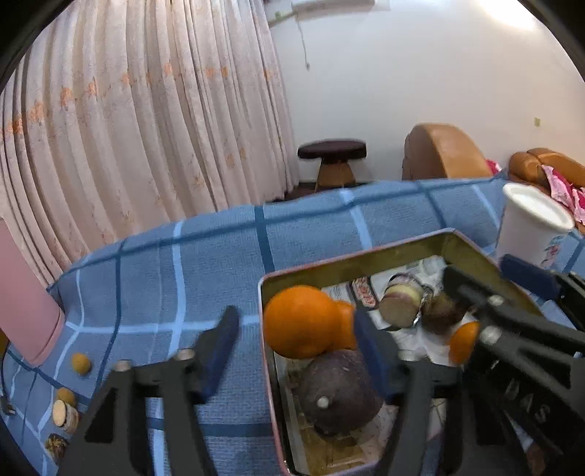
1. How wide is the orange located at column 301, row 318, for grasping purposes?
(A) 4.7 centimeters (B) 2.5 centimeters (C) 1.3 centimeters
A
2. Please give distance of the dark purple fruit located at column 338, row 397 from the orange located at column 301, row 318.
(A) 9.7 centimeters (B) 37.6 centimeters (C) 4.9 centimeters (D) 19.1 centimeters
C
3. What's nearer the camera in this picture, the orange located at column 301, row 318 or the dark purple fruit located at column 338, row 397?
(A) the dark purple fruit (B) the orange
A
